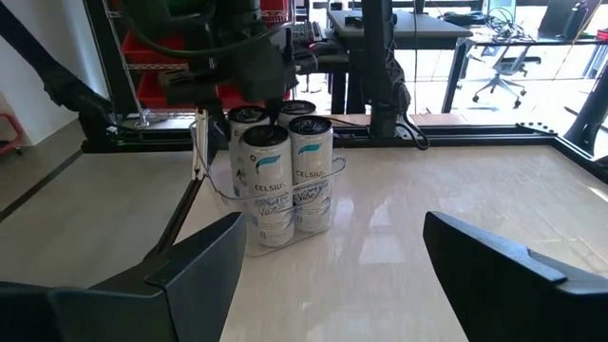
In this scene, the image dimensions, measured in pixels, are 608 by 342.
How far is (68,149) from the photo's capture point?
8.311 ft

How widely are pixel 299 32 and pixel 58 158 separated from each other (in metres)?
2.286

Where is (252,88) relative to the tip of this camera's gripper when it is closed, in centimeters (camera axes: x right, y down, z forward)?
(-6.9, -10.2, 20.4)

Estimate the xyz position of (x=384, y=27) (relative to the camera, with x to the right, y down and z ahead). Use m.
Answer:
(0.125, -0.244, 0.521)

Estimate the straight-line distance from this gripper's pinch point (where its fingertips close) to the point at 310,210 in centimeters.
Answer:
30.1

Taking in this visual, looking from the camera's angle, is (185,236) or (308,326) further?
(185,236)

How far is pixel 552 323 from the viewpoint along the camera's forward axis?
57 millimetres

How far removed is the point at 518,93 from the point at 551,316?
3.811m

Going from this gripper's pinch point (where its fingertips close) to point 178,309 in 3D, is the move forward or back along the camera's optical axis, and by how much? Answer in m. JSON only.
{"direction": "back", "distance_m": 0.047}

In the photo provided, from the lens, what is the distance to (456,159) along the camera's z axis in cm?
62.1

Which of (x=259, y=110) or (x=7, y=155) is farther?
(x=7, y=155)

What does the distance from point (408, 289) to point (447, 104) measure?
8.558ft

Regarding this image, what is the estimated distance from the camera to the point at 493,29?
7.219 feet

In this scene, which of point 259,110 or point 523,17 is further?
point 523,17

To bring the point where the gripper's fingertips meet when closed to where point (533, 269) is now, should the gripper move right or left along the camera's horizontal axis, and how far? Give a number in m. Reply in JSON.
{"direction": "right", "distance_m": 0.036}

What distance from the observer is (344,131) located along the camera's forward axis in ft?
2.295

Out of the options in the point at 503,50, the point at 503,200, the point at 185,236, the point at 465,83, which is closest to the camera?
the point at 185,236

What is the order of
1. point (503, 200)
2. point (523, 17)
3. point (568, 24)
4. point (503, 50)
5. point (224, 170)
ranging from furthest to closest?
point (503, 50) > point (523, 17) > point (568, 24) > point (224, 170) > point (503, 200)

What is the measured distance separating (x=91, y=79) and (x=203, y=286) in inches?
142.11

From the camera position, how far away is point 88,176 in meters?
2.127

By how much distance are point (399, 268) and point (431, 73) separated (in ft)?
9.581

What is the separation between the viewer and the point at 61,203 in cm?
187.6

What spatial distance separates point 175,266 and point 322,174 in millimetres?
320

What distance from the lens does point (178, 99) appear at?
0.324 meters

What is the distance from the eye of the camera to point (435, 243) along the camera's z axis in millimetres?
98

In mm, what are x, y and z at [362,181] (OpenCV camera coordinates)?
(94, 19, 559)

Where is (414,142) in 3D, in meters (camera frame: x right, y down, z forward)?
(0.223, -0.062, 0.658)
